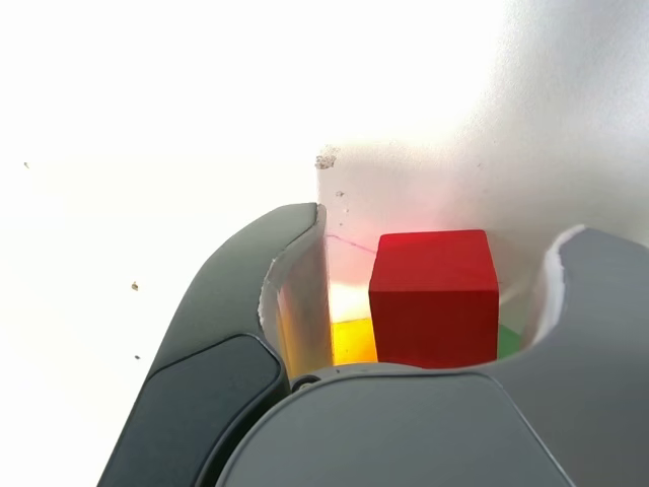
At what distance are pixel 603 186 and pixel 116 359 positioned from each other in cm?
27.2

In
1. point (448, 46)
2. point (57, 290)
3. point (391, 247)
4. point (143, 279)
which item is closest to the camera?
point (448, 46)

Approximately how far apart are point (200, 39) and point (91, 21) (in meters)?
0.044

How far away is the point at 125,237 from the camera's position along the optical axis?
0.196m

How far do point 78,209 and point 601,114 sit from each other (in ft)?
0.725

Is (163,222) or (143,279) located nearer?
(163,222)

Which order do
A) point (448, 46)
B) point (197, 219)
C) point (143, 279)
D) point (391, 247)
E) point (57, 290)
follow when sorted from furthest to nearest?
point (57, 290) → point (143, 279) → point (197, 219) → point (391, 247) → point (448, 46)

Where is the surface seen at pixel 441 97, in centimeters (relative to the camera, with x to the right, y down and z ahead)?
(4.0, -4.9, 13.2)

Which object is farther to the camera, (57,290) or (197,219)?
(57,290)

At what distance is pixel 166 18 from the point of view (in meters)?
0.139

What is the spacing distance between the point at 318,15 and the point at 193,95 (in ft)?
0.185

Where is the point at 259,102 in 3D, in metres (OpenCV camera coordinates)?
(-0.023, -0.052, 0.147)

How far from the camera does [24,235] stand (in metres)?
0.212

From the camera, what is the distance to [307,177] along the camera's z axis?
157mm

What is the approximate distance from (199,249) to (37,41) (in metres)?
0.104

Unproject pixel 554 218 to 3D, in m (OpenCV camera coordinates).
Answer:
(0.085, -0.009, 0.143)

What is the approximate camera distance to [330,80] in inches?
5.40

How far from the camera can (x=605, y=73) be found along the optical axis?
0.387 feet

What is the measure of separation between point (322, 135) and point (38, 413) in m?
0.330

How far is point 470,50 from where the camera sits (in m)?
0.123

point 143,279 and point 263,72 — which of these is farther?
point 143,279

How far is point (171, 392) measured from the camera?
2.58 inches

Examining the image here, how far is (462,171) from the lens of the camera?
14.2 centimetres
